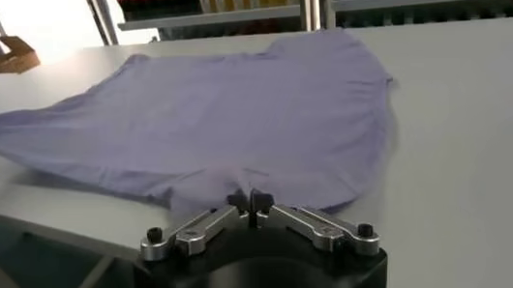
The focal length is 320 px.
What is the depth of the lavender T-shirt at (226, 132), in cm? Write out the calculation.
Actual span ≈ 51.6 cm
Edge pixels: (11, 160), (390, 111)
Apparent span = √((390 − 11)² + (160 − 111)²) = 382 px
Distance = focal length × actual span / apparent span = 320 × 51.6 / 382 = 43.2 cm
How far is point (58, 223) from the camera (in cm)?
35.2
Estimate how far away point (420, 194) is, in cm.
29.9
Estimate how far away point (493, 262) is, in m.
0.237
